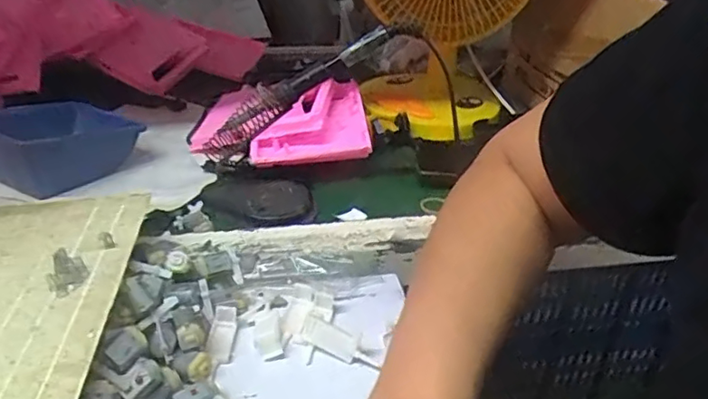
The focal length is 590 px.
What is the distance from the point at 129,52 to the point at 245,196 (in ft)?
1.47

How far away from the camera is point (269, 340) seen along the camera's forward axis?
0.41 m

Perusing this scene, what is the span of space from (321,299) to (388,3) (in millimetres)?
362

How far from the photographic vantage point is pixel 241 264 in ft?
1.58

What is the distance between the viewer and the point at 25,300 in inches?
14.42

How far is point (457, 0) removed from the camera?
26.04 inches

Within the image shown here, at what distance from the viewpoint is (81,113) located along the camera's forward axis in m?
0.61

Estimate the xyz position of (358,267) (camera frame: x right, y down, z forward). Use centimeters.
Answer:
(0.3, 5.7, 49.5)

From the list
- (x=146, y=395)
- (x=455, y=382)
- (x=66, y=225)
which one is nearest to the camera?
(x=455, y=382)

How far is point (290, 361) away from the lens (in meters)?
0.41

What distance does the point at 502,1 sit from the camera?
680mm

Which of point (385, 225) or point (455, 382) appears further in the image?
point (385, 225)

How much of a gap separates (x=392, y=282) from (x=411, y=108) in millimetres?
311

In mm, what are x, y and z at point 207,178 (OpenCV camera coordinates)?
(-153, -22, 613)

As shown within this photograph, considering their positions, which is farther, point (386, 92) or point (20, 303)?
point (386, 92)

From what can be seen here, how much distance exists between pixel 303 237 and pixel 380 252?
70 millimetres

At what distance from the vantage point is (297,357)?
414mm

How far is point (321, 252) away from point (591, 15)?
0.43 m

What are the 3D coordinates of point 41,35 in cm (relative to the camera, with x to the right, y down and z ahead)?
(-41.7, -21.8, 78.1)

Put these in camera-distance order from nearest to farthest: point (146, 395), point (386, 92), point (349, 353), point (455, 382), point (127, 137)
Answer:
point (455, 382)
point (146, 395)
point (349, 353)
point (127, 137)
point (386, 92)

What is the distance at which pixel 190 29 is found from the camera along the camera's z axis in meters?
0.91

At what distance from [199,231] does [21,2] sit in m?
0.41

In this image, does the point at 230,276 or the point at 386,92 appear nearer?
the point at 230,276
